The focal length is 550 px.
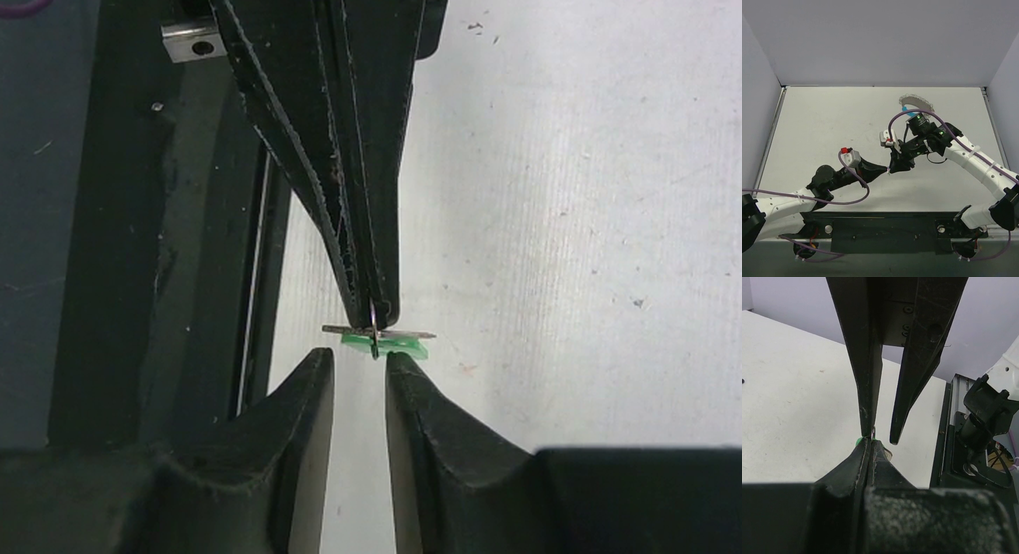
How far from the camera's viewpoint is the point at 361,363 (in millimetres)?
349

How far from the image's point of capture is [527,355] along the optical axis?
13.09 inches

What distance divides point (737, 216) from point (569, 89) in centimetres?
12.3

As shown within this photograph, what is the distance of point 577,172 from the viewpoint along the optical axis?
1.105ft

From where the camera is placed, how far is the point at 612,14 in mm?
341

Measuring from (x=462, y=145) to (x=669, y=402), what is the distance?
0.197 m

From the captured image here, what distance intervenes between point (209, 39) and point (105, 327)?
11.07 inches

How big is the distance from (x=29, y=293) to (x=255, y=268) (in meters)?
0.172

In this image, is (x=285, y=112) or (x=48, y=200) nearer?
(x=285, y=112)

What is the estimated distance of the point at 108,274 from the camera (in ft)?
1.252

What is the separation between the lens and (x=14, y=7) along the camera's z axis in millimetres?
409

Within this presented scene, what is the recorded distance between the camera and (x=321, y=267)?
35.8 cm

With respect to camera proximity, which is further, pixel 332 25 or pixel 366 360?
pixel 366 360

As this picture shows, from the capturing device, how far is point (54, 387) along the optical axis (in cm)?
38.2

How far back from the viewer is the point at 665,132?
330 millimetres

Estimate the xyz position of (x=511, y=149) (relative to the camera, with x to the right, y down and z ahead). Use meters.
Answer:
(0.087, -0.079, 0.344)

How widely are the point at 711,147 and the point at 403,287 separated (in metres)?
0.201

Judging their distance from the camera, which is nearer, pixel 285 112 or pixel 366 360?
pixel 285 112

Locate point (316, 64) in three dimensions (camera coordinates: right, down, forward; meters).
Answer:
(-0.011, -0.042, 0.110)

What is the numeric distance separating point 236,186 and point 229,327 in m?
0.095

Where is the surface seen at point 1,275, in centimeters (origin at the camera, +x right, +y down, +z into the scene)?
(-26.9, -0.1, 39.7)

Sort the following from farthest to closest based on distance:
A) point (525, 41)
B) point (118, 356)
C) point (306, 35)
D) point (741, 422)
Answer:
point (118, 356), point (525, 41), point (741, 422), point (306, 35)

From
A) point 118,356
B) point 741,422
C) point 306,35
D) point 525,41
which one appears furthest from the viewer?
point 118,356
